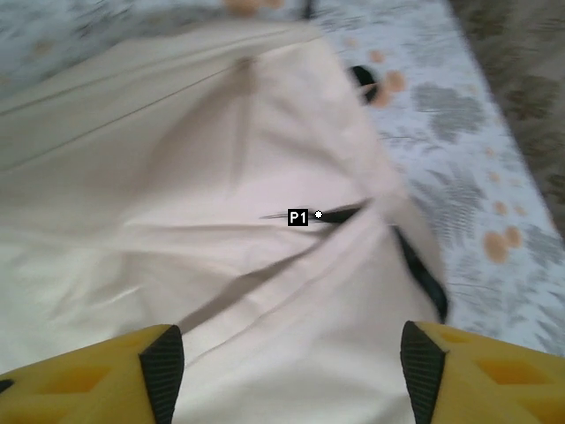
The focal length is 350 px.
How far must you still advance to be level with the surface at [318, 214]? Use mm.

172 mm

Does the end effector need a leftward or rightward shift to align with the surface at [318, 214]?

Right

